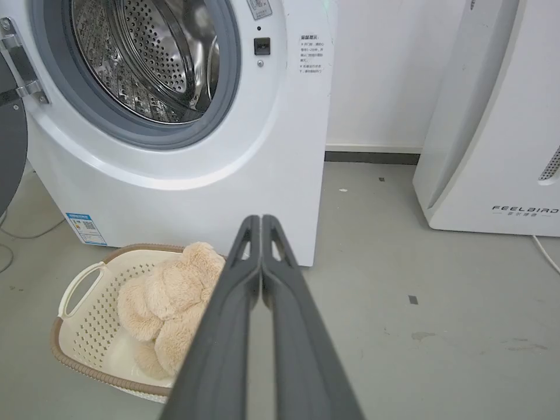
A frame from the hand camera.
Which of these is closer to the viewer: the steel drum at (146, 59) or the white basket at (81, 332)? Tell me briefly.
The white basket, I think.
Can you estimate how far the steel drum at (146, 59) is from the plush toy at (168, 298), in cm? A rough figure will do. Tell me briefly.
Best guess: 66 cm.
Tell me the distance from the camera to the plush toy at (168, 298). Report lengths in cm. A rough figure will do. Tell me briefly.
It's 47 cm away.
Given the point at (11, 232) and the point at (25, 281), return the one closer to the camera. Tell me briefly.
The point at (25, 281) is the nearer one.
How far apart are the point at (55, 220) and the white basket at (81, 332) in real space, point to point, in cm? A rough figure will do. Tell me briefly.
Straight line: 57 cm.
